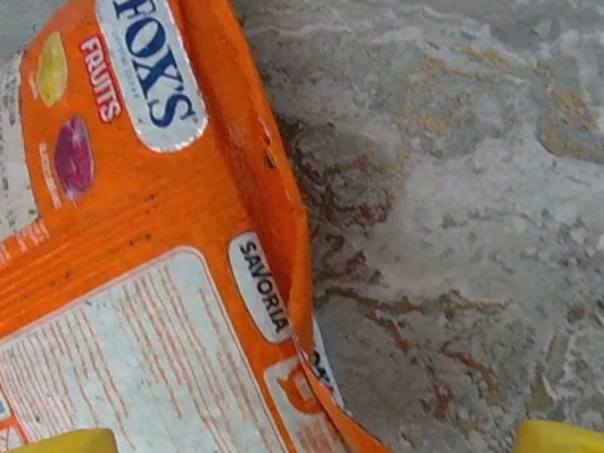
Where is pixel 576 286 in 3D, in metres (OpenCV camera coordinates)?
(0.049, 0.011, 0.111)

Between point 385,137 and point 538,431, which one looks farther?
point 385,137

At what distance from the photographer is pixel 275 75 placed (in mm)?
137

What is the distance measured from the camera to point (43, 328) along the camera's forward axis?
5.42 inches

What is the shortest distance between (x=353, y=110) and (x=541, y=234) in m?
0.045

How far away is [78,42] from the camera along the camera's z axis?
136mm

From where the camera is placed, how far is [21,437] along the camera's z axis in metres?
0.144

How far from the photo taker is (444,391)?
0.126 meters

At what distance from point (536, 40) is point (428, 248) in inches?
1.72

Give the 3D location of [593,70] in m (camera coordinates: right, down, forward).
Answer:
(0.050, -0.027, 0.105)

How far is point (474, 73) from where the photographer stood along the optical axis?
0.377 ft

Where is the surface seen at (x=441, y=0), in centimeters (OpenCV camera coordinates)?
(2.6, -4.3, 11.6)

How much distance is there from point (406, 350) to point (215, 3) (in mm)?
81

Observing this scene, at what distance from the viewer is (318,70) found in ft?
0.432

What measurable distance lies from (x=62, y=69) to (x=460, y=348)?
10.5 cm

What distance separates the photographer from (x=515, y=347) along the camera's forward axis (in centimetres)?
11.8

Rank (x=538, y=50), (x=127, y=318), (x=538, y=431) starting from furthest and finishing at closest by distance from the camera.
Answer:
(x=127, y=318) > (x=538, y=50) > (x=538, y=431)

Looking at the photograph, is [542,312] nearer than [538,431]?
No

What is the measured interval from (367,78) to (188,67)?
0.121 ft

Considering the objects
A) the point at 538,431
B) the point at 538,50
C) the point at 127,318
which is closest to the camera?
the point at 538,431

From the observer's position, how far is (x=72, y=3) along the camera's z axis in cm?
14.4

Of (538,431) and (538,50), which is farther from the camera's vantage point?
(538,50)
